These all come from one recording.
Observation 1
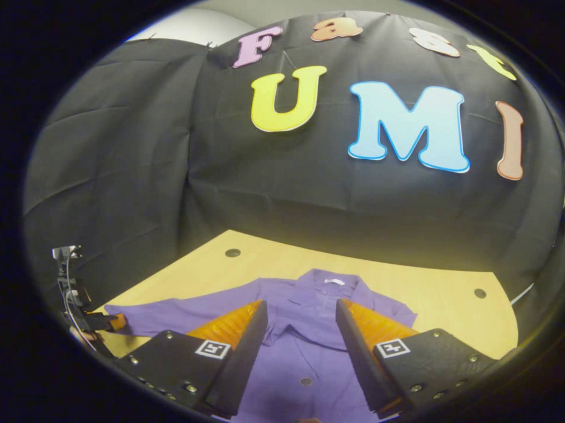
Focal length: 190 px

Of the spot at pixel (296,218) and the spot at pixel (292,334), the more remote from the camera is the spot at pixel (296,218).
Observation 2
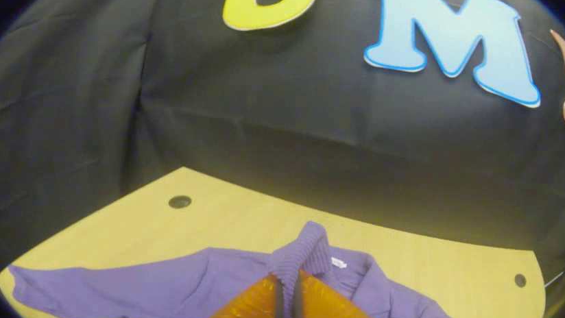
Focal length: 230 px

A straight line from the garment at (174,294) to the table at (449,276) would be 440 mm long.
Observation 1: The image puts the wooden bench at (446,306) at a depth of 275 mm.
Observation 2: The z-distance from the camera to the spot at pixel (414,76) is 316 mm.
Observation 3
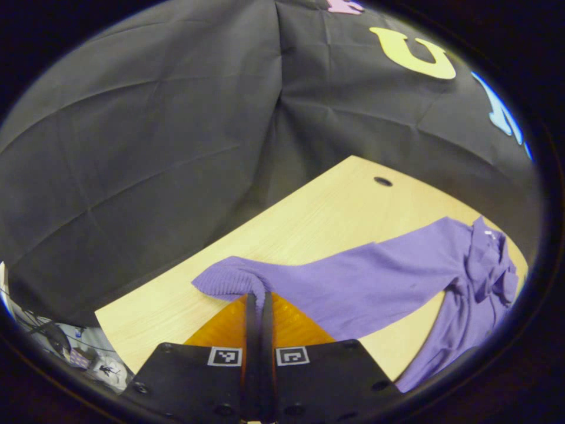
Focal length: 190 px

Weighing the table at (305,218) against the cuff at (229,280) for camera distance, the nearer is the cuff.
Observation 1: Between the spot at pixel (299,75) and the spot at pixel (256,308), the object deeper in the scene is the spot at pixel (299,75).
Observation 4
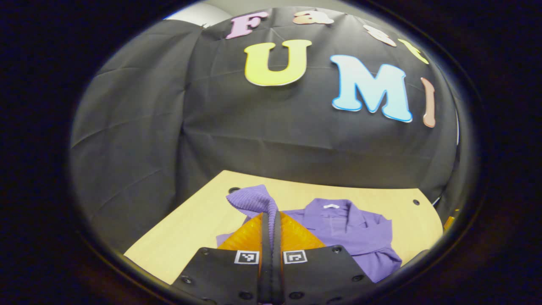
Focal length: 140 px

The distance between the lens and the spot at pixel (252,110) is 619 mm.
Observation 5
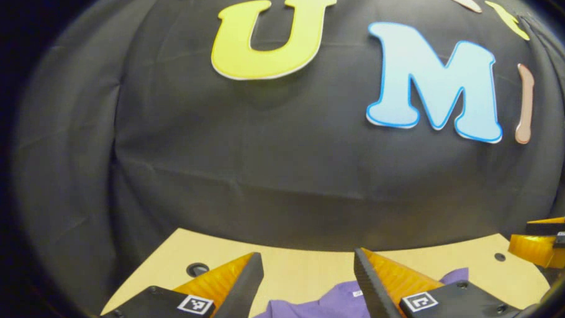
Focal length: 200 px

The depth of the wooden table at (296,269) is 412 mm.
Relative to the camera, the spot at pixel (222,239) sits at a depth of 512 mm.
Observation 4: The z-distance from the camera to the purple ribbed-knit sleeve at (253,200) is 172 mm.
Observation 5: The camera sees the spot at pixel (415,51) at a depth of 331 mm.
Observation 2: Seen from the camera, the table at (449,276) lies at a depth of 245 mm.
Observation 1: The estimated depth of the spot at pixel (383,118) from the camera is 412 mm.
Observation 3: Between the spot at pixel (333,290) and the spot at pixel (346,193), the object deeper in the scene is the spot at pixel (346,193).
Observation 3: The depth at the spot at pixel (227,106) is 641 mm.
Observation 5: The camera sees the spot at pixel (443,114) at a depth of 339 mm.
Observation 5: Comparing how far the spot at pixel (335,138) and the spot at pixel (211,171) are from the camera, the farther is the spot at pixel (211,171).
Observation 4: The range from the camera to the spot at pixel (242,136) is 675 mm.
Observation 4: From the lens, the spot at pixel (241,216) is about 398 mm away.
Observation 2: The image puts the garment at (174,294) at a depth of 216 mm.
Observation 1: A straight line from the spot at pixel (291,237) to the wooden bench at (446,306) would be 563 mm long.
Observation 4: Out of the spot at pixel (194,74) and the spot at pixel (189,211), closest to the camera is the spot at pixel (189,211).
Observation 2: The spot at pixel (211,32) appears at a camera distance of 483 mm.
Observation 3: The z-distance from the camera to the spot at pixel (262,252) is 254 mm.
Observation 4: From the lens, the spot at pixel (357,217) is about 348 mm away.
